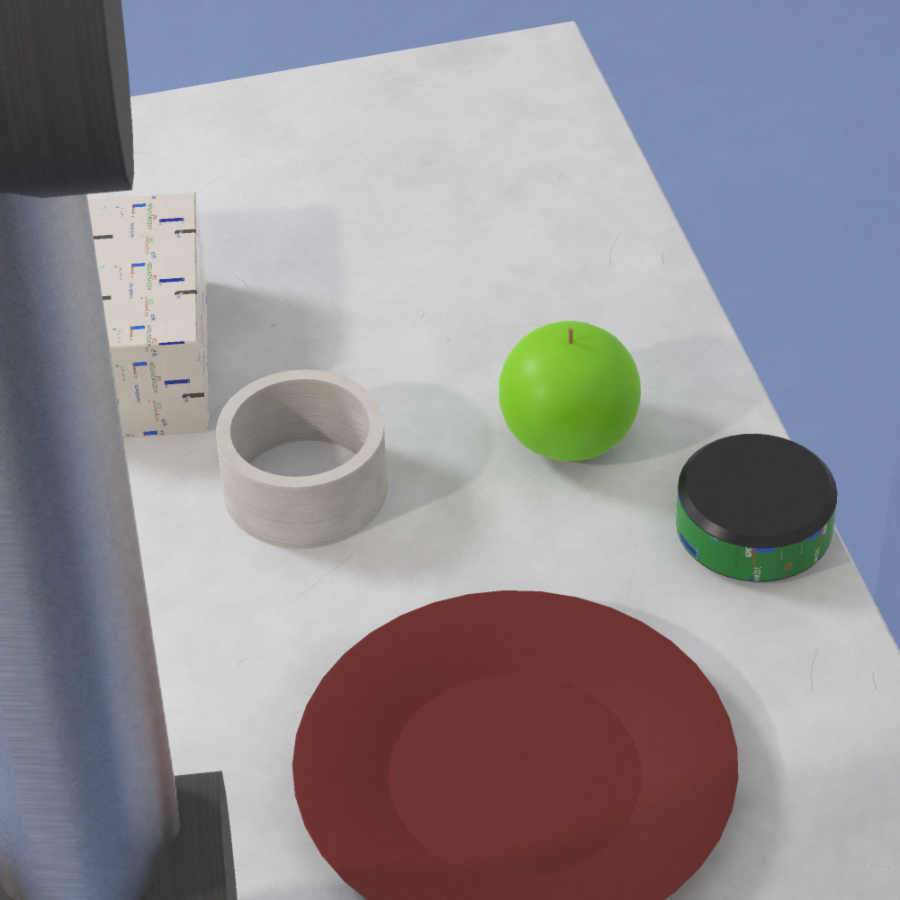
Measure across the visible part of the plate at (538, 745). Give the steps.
Physical size ≈ 21.8 cm
Endpoints: (294, 745), (735, 745)
Size in the image = 735 - 294 = 441 px
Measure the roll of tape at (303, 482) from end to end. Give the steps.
Physical size ≈ 10.2 cm
Endpoints: (296, 370), (307, 547)
Size in the image = √((307 - 296)² + (547 - 370)²) = 177 px
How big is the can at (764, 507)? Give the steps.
Physical size ≈ 8.3 cm
Endpoints: (677, 499), (835, 515)
Size in the image = √((835 - 677)² + (515 - 499)²) = 159 px
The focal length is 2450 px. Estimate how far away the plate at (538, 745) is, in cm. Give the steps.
Distance from the camera = focal length · physical size / size in the image = 2450 · 21.8 / 441 = 121.1 cm
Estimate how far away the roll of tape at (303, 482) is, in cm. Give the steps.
Distance from the camera = focal length · physical size / size in the image = 2450 · 10.2 / 177 = 141.2 cm
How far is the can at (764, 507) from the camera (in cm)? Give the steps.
Distance from the camera = focal length · physical size / size in the image = 2450 · 8.3 / 159 = 127.9 cm
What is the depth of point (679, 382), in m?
1.416
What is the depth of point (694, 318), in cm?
145.5
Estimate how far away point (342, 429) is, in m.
1.374
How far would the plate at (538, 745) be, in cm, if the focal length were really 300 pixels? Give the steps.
Distance from the camera = focal length · physical size / size in the image = 300 · 21.8 / 441 = 14.8 cm
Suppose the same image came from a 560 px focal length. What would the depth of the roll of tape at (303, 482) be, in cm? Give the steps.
Distance from the camera = focal length · physical size / size in the image = 560 · 10.2 / 177 = 32.3 cm
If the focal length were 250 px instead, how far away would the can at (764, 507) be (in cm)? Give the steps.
Distance from the camera = focal length · physical size / size in the image = 250 · 8.3 / 159 = 13.1 cm
